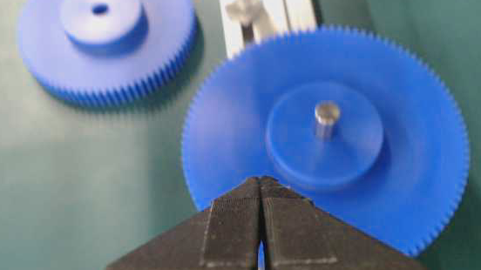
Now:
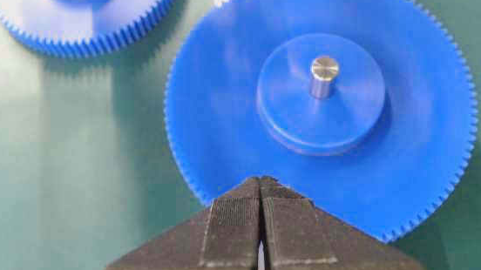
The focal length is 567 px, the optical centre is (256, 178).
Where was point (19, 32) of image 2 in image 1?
[48, 82]
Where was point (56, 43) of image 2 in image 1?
[82, 92]
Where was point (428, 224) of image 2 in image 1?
[426, 254]
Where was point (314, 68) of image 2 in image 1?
[317, 112]
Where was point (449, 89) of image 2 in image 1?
[441, 131]
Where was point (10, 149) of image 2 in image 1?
[38, 188]
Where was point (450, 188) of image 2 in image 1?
[445, 220]
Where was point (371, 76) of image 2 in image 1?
[371, 120]
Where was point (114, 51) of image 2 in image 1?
[135, 101]
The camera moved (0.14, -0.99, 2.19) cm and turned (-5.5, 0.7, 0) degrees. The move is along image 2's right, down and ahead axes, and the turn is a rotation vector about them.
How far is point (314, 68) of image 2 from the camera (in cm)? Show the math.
Match in image 1: (317, 112)
Lens distortion: small
Without the rotation = (317, 112) rotated by (5.5, -0.7, 0) degrees = (311, 56)
Parallax in y = 56 - 68 = -12 px
Pixels from centre = 56 - 178 = -122 px
Depth = (focal length * move down - pixels from centre * move ahead) / parallax = (567 * (-0.99) - (-122) * 2.19) / (-12) = (-561.33 - (-267.18)) / (-12) = -294.15 / (-12) = 24.5 cm
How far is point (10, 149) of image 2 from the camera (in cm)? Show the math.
Match in image 1: (38, 188)
Lens distortion: small
Without the rotation = (38, 188) rotated by (5.5, -0.7, 0) degrees = (29, 133)
Parallax in x = 29 - 10 = 19 px
Pixels from centre = 29 - 256 = -227 px
Depth = (focal length * move right - pixels from centre * move ahead) / parallax = (567 * 0.14 - (-227) * 2.19) / 19 = (79.38 - (-497.13)) / 19 = 576.51 / 19 = 30.3 cm
